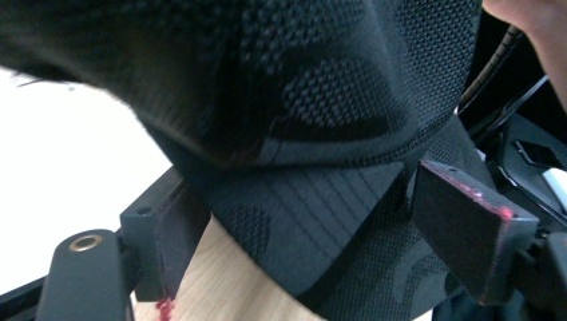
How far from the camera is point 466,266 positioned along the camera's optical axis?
7.8 cm

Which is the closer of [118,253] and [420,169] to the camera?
[118,253]

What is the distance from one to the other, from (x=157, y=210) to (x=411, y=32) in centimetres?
9.9

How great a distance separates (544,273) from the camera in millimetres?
61

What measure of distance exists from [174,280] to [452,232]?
0.08 metres

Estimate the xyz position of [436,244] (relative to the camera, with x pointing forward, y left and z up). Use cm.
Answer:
(9.0, -4.7, -2.6)

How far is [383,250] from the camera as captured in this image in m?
0.13

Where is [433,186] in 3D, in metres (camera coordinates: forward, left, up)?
(0.090, -0.047, -0.008)

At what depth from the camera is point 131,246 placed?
67 millimetres

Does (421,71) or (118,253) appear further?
(421,71)

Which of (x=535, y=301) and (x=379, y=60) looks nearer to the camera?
(x=535, y=301)

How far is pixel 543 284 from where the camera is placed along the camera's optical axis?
6.1 cm

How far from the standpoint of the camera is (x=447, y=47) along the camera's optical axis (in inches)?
4.19

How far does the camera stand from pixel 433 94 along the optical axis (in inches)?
4.42

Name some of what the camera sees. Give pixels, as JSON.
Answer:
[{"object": "stitched brim", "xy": [301, 214]}]

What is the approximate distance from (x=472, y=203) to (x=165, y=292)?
0.08 metres

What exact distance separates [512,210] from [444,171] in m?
0.02

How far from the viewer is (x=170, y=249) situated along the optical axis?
0.07 m
